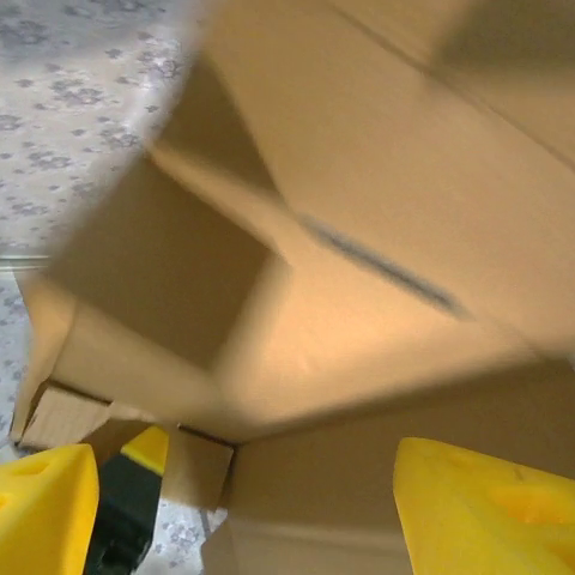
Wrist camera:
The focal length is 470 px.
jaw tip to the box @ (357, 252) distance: 8 centimetres
